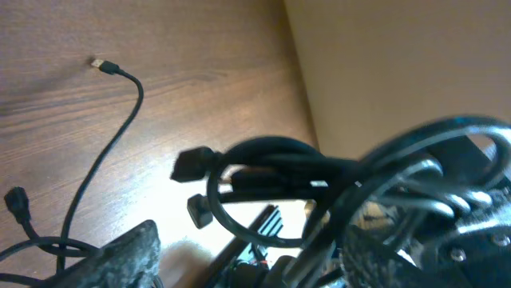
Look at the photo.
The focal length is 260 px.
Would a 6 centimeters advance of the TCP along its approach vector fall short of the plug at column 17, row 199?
yep
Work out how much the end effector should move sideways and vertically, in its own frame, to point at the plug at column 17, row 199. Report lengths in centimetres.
24.3 centimeters to the left; 9.4 centimeters down
